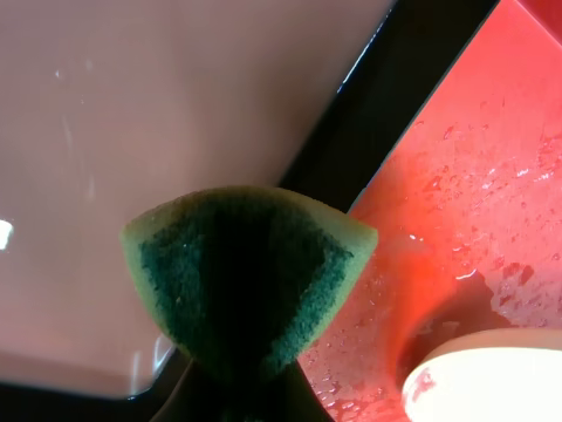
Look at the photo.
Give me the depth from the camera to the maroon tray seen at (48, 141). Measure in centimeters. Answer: The camera is 12.6 centimeters from the maroon tray seen at (48, 141).
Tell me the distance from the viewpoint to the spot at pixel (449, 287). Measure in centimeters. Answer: I'd estimate 23.7 centimeters.
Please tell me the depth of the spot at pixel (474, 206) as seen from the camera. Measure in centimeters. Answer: That's 21.1 centimeters.
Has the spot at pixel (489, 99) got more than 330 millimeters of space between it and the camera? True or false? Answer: false
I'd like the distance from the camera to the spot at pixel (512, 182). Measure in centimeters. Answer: About 21.0 centimeters.
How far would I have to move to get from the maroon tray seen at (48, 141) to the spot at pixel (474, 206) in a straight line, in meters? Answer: 0.203 meters or so.
